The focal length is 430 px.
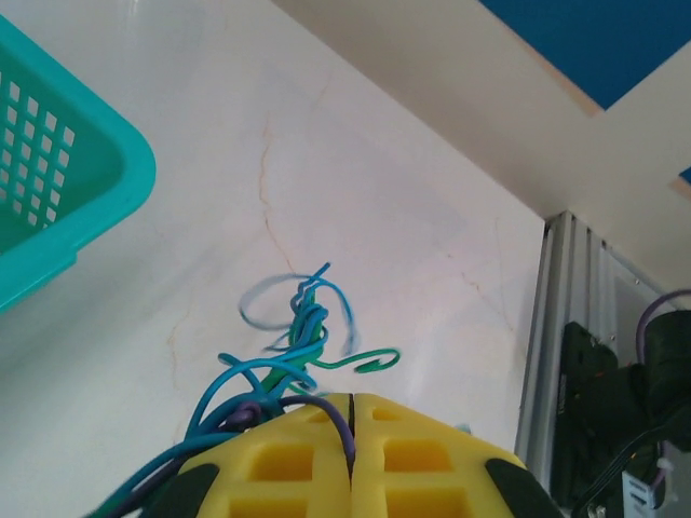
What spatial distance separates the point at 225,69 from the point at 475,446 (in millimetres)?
424

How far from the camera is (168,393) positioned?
0.793 ft

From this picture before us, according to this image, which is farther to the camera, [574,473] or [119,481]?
[574,473]

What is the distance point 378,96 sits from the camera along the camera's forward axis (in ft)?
1.694

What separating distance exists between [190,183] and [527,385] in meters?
0.339

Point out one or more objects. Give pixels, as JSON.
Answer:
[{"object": "cables", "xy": [305, 343]}]

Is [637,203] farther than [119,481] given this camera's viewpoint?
Yes

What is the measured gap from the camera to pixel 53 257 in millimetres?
151

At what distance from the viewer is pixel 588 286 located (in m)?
0.528

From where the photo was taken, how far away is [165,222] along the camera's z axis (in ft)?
0.967

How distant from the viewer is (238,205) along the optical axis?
333 mm

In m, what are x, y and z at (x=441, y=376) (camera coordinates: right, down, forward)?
(0.077, 0.095, 0.343)

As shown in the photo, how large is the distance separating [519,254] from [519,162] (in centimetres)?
17.2

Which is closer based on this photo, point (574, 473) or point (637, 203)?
point (574, 473)

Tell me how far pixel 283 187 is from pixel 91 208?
8.20 inches

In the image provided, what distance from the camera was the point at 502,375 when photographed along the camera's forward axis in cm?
37.7

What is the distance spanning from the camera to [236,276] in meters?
0.301

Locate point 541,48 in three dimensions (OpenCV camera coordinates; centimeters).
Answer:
(23.0, -24.8, 49.6)
